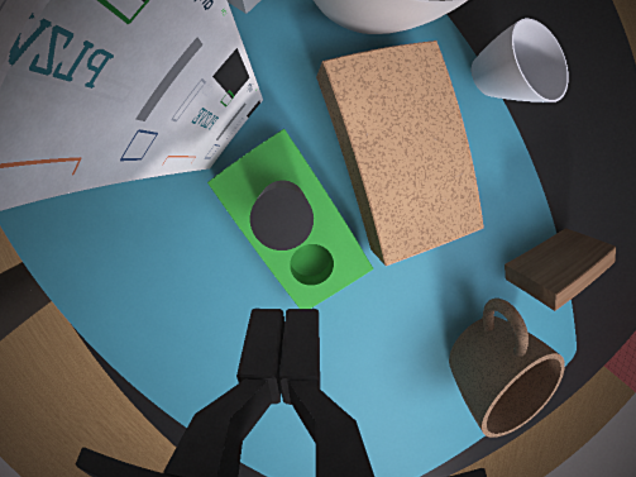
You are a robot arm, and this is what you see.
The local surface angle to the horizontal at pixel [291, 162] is 0°.
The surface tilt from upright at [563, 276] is 0°.
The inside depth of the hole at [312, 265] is 0.6 inches.
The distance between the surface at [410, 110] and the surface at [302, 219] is 3.6 inches.
